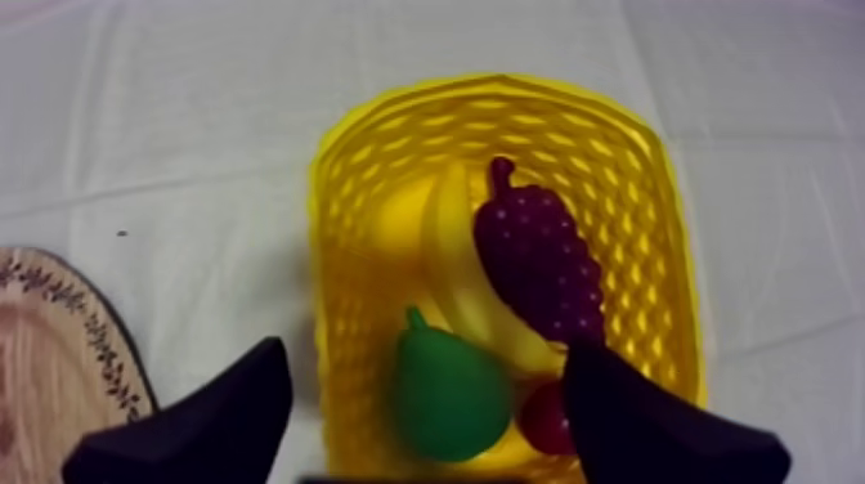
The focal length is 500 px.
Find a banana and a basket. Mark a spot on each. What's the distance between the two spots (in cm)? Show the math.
Banana: pixel (482, 319), depth ≈ 29.7 cm
Basket: pixel (583, 148), depth ≈ 28.3 cm
Difference across the image ≈ 11.7 cm
Depth difference = 29.7 - 28.3 = 1.4 cm
Straight-line distance = sqrt(difference across the image^2 + depth difference^2) = sqrt(11.7^2 + 1.4^2) = 11.8 cm
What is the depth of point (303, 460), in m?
0.28
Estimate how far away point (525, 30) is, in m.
0.36
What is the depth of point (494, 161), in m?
0.31
